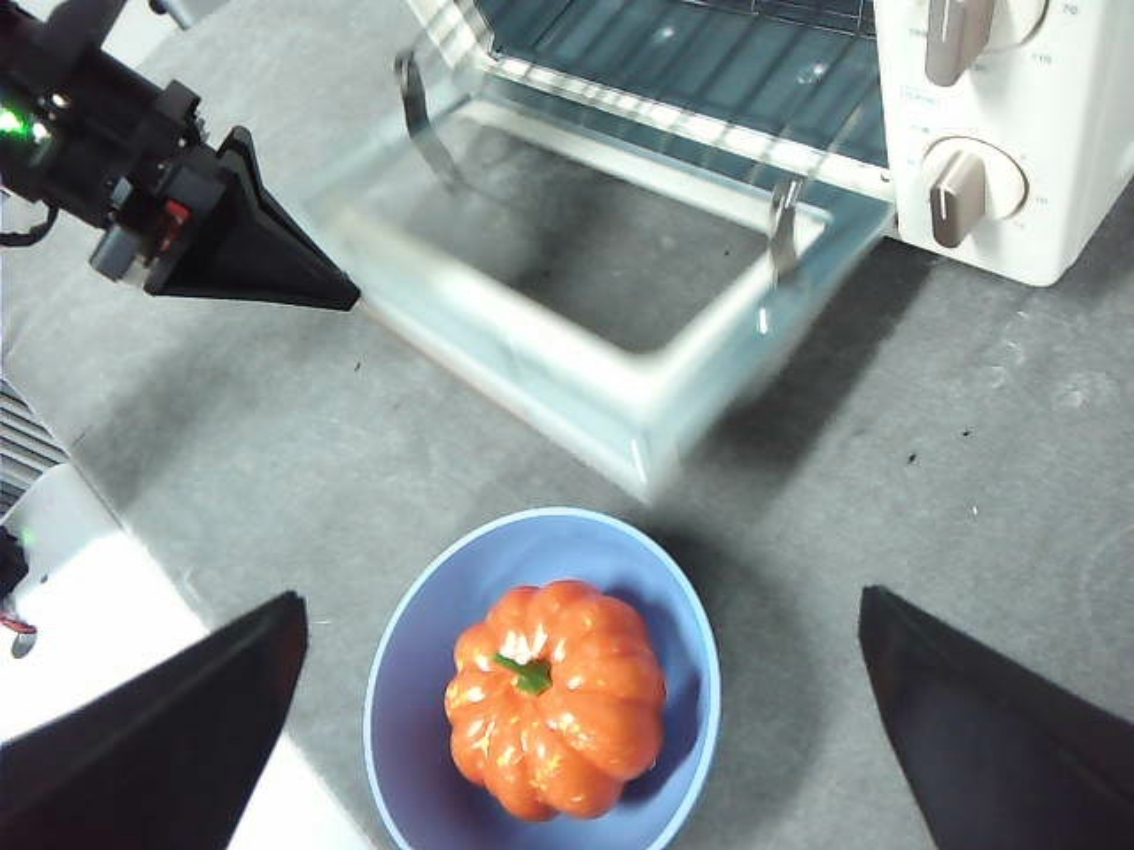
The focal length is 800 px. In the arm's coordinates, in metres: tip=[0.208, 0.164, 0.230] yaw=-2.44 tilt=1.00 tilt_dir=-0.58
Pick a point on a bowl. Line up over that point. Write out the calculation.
Bowl: at (411, 707)
Going straight down, the gripper lands at: (811, 795)
Gap right in the image: about -0.140 m
Gap up in the image: about 0.032 m
Image right, in the arm's axes = (cos(yaw), sin(yaw)) = (cos(-2.44), sin(-2.44)) = (-0.764, -0.645)
Image up, in the arm's axes = (-sin(yaw), cos(yaw)) = (0.645, -0.764)
Move = gap right * image right + gap up * image up = -0.140 * (-0.764, -0.645) + 0.032 * (0.645, -0.764) = (0.128, 0.066) m
Target = tip + move = (0.208, 0.164) + (0.128, 0.066) = (0.336, 0.230) m
Distance to move = sqrt(0.128^2 + 0.066^2) = 0.144 m
Lined up already (within 0.02 m)? 0.144 >= 0.02, so no
